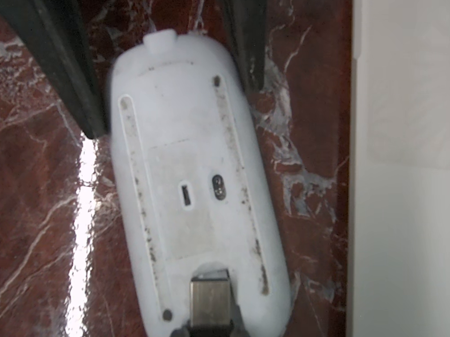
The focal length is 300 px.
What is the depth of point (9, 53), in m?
0.132
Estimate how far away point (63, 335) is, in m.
0.120
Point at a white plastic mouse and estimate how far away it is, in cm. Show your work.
Position in the image: (195, 203)
Opposite edges: (121, 208), (266, 180)
Size in pixels = sqrt((266 - 121)**2 + (208 - 180)**2) = 148 px
Actual size ~ 5.2 cm
Depth = focal length * actual size / size in pixels = 300 * 5.2 / 148 = 10.5 cm
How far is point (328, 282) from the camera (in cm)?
12.6
